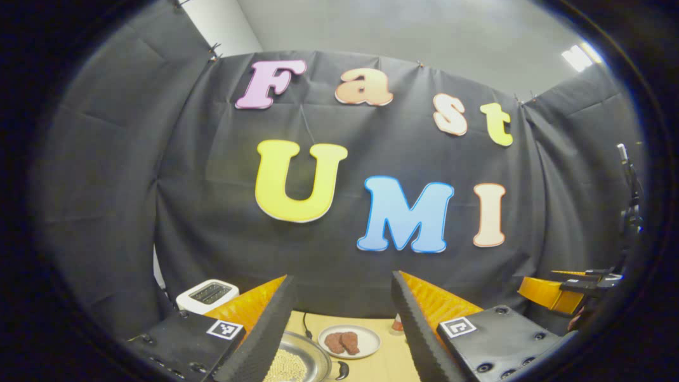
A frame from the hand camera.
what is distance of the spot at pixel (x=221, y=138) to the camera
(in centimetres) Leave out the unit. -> 71.3
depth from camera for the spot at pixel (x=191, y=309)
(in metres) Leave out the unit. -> 0.340
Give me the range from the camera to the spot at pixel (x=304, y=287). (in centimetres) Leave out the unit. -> 69.7
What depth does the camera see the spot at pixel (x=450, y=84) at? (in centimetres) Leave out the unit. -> 75.6
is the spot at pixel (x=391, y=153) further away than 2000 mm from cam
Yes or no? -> no
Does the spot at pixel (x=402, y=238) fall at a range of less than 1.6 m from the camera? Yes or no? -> yes
